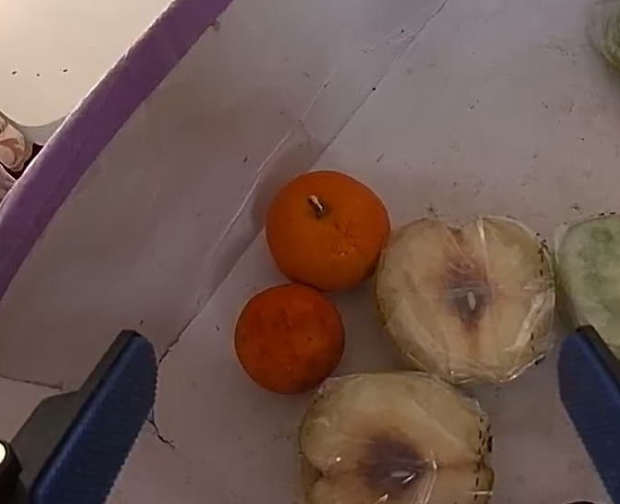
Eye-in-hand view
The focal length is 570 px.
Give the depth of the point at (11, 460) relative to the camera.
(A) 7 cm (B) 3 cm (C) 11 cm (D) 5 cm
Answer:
A
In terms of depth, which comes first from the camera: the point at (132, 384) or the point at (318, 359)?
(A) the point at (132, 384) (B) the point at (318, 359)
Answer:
A
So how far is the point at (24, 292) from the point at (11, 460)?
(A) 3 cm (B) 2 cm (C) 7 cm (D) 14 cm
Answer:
C
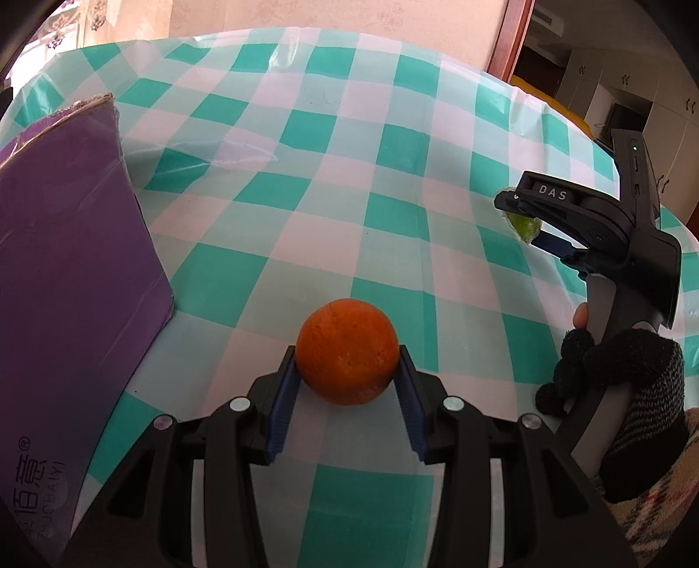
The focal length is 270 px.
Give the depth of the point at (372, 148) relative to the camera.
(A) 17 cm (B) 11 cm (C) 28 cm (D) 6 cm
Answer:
C
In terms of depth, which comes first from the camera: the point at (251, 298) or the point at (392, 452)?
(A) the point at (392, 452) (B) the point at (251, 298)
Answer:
A
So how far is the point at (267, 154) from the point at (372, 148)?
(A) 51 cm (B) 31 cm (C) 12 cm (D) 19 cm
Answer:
C
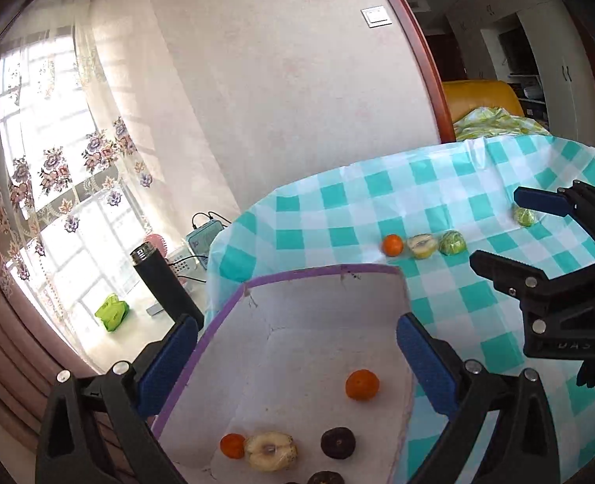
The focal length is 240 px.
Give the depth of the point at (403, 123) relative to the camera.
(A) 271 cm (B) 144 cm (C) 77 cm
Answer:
C
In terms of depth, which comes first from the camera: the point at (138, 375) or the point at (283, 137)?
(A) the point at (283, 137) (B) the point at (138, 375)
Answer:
B
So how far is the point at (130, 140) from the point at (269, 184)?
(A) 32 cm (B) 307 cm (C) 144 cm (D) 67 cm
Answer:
D
